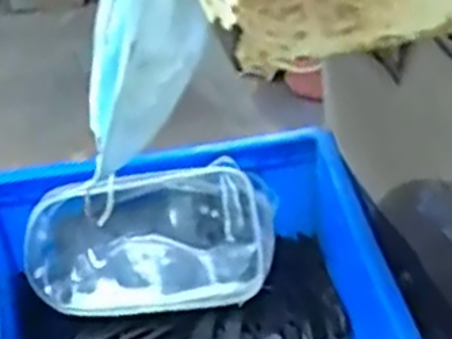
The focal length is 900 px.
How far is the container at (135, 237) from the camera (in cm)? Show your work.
Edges: (23, 259), (274, 224)
True span ≈ 20.8 cm
Span in pixels = sqrt((274 - 23)^2 + (259 - 224)^2) = 253 px
Distance = focal length * true span / span in pixels = 900 * 20.8 / 253 = 74.0 cm
